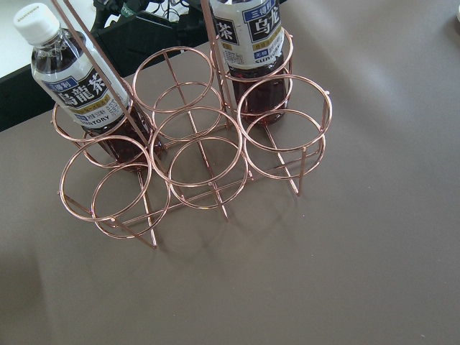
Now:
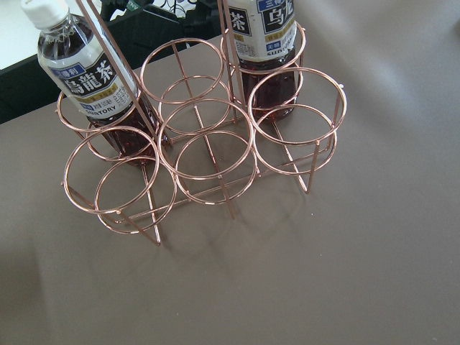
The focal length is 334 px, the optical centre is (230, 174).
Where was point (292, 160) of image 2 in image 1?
[284, 163]
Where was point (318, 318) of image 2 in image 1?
[309, 317]
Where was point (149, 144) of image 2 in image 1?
[142, 153]
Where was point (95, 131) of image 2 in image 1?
[90, 140]
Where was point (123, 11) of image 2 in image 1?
[117, 17]
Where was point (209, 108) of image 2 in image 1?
[203, 112]
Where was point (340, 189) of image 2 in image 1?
[330, 191]
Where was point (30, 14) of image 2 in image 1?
[23, 30]
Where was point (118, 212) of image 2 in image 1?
[113, 219]
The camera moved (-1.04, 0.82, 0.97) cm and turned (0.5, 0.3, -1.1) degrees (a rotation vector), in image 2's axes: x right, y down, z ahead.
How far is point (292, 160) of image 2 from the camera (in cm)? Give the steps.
Match in image 1: (284, 163)
Lens distortion: small
Without the rotation = (284, 163) rotated by (-0.5, -0.3, 1.1) degrees = (282, 167)
Disparity in x = 282 - 292 = -10 px
Pixels from centre = 282 - 230 = 52 px
Depth = (focal length · move right - pixels from centre · move ahead) / disparity = (334 · (-1.04) - 52 · 0.97) / (-10) = (-347.36 - 50.44) / (-10) = -397.8 / (-10) = 39.8 cm
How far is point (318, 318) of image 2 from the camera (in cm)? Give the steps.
Match in image 1: (309, 317)
Lens distortion: small
Without the rotation = (309, 317) rotated by (-0.5, -0.3, 1.1) degrees = (305, 322)
Disparity in x = 305 - 318 = -13 px
Pixels from centre = 305 - 230 = 75 px
Depth = (focal length · move right - pixels from centre · move ahead) / disparity = (334 · (-1.04) - 75 · 0.97) / (-13) = (-347.36 - 72.75) / (-13) = -420.11 / (-13) = 32.3 cm
